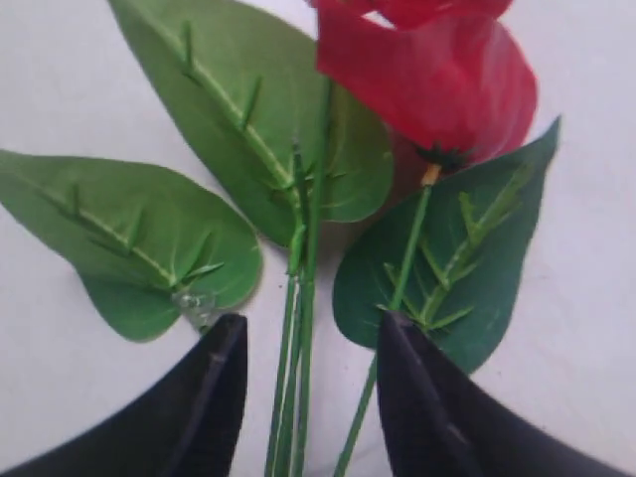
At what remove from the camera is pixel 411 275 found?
186mm

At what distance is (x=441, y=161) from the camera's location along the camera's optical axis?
163 millimetres

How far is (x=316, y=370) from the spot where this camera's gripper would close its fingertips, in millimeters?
91

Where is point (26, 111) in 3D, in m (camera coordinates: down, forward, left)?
(-0.045, 0.211, 0.124)

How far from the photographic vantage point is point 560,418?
0.670 ft

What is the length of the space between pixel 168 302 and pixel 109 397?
49 mm

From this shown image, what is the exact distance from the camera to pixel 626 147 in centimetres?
20.5

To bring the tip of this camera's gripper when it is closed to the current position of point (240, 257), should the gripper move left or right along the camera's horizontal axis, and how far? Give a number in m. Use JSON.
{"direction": "left", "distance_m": 0.030}

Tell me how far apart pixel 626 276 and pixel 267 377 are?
0.155 metres

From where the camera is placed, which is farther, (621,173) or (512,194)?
(621,173)

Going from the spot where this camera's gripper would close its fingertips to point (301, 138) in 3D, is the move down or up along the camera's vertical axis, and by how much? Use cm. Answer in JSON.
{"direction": "up", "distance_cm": 5.8}

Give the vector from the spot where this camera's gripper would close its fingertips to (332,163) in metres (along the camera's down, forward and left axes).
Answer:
(-0.050, 0.045, -0.006)

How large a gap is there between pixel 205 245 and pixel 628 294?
17.4 cm

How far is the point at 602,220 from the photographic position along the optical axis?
20.5cm

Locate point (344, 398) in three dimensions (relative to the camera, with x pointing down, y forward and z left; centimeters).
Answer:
(7.6, 20.6, -1.2)

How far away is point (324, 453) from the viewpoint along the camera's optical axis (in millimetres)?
206

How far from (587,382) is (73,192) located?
20.9 cm

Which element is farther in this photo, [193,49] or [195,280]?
[195,280]

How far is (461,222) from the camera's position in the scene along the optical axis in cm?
17.3

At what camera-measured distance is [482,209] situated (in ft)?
0.556

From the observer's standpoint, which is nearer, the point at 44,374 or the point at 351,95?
the point at 351,95

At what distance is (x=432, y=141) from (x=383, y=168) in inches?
0.75

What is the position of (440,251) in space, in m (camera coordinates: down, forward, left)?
(0.012, 0.179, -0.045)

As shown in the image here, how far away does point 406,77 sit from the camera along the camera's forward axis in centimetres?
12.9

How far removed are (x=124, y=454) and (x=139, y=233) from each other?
0.120 meters
